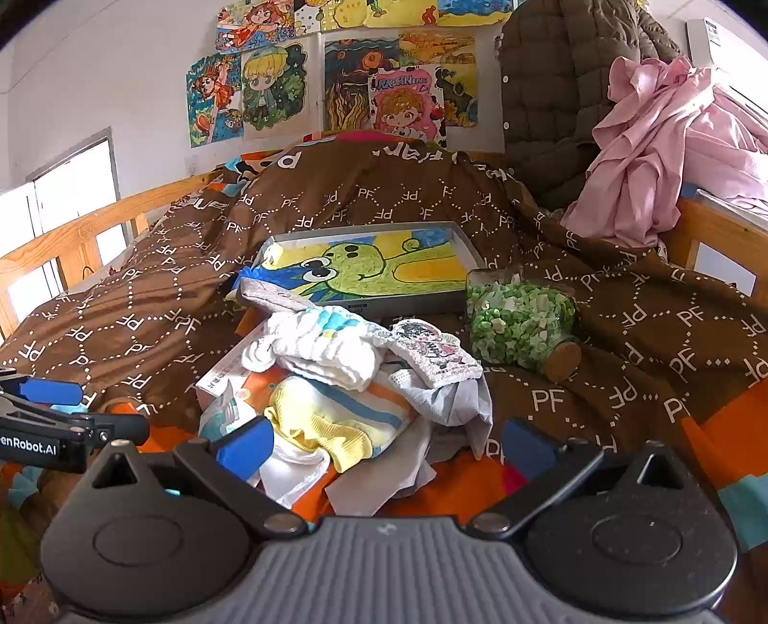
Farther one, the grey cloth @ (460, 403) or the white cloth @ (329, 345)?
The white cloth.
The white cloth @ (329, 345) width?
11.8 cm.
